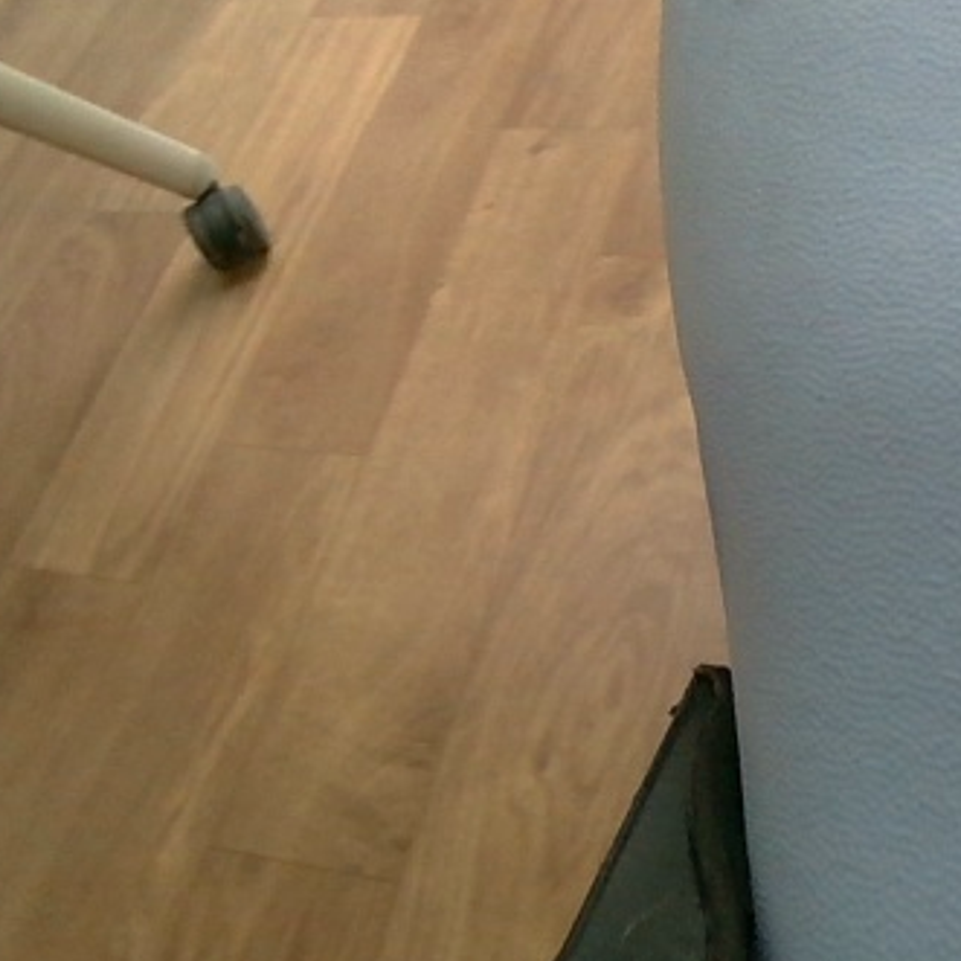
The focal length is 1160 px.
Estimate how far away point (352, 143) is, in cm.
88.4
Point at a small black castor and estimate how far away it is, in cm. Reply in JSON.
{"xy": [230, 233], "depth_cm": 82.7}
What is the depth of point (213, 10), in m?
1.04
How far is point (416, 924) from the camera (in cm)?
54.4
